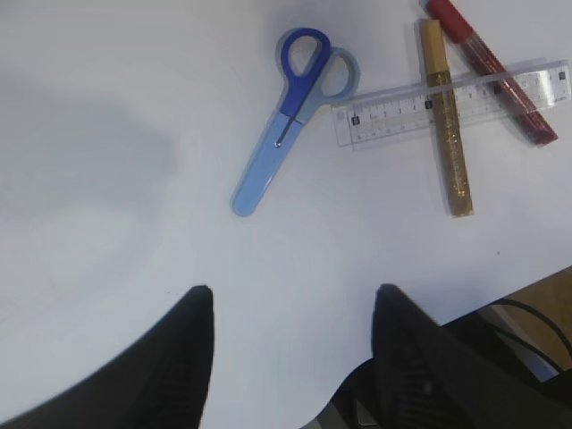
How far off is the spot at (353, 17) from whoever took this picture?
27.9 centimeters.

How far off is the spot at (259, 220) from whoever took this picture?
28.2 centimeters.

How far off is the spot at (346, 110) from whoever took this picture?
28.4 centimeters.

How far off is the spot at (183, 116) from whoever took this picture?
26.5 centimeters.

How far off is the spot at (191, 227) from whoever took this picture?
27.4 centimeters.

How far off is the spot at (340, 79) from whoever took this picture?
28.1 centimeters.

